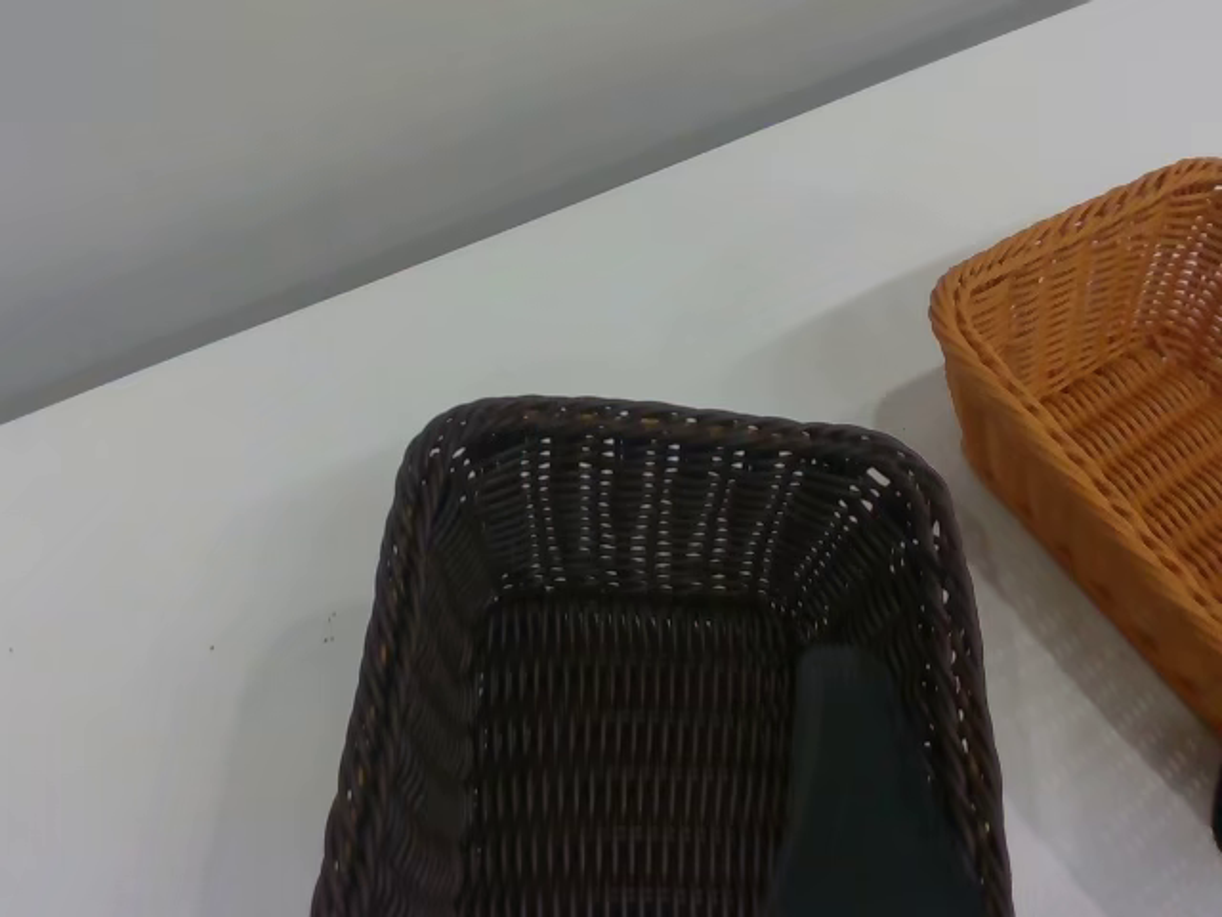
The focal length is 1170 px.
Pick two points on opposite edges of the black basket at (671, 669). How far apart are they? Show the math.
True size ≈ 20.6 cm
Edges: (363, 656), (982, 656)
Size in the image = 982 − 363 = 619 px
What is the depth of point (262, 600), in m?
0.514
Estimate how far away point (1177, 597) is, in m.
0.433
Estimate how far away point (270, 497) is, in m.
0.546
